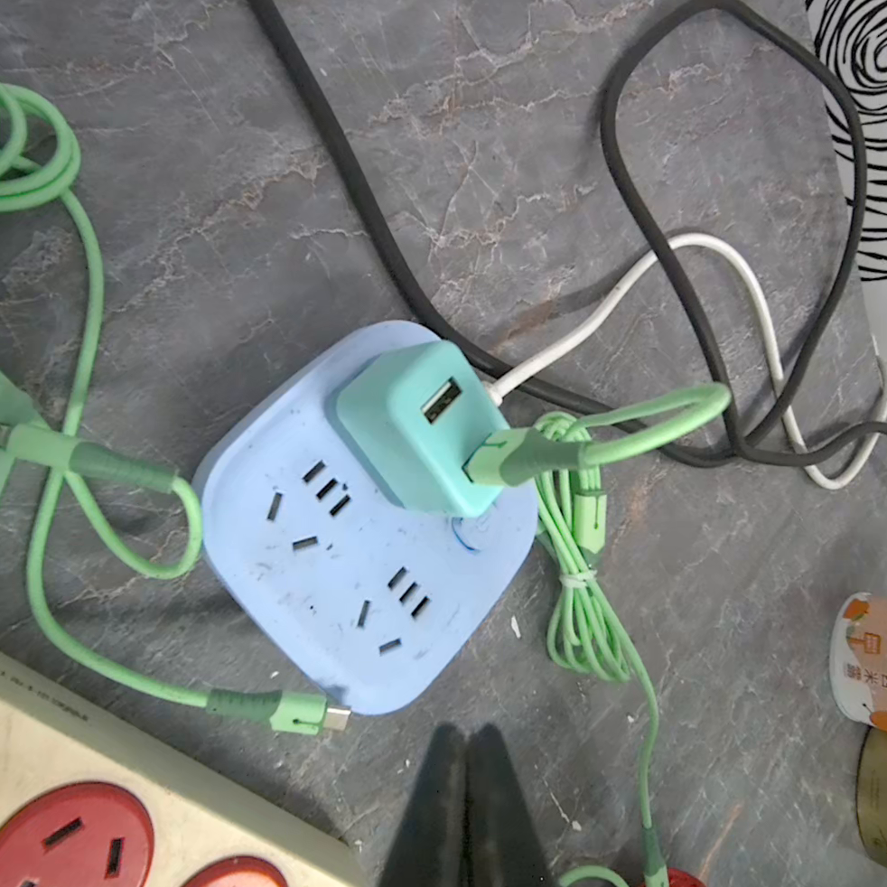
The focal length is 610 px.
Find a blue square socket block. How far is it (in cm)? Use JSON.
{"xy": [368, 583], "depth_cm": 18.5}
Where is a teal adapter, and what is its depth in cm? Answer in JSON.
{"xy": [416, 414], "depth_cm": 14.6}
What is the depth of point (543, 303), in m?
0.267
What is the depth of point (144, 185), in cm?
18.5
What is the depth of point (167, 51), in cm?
19.1
